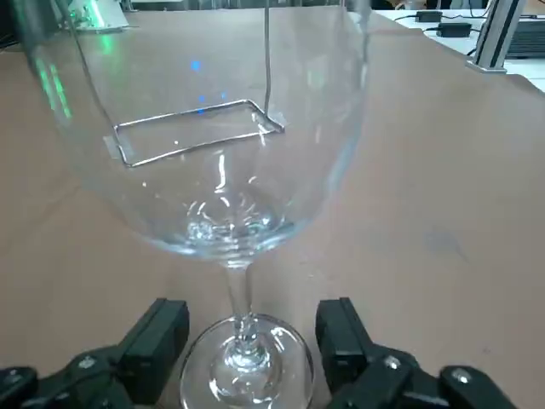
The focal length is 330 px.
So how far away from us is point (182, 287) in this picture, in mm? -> 218
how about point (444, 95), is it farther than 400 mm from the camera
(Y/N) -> Y
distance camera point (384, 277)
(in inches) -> 8.8
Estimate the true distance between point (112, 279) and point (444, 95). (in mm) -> 540
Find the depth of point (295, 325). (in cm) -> 19.4
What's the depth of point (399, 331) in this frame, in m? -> 0.189
